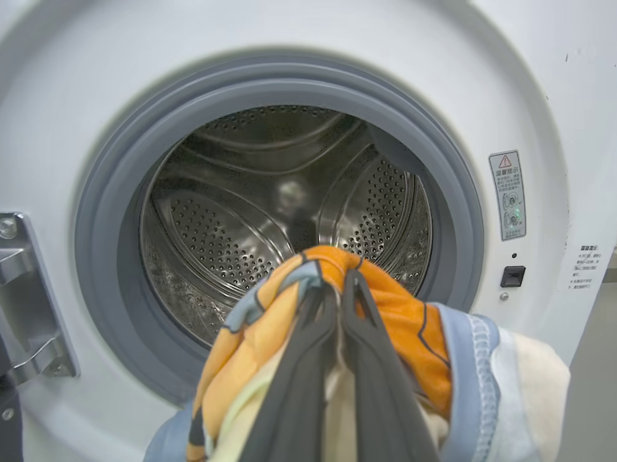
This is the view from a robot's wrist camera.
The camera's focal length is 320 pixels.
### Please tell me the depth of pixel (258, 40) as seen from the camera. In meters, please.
About 0.199 m from the camera.

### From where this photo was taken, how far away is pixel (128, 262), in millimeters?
About 269 mm.

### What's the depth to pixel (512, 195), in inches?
Close to 10.1 in.

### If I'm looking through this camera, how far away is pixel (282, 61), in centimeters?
Maybe 20.5 cm.

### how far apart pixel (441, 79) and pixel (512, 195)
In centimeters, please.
The distance is about 12.1 cm.

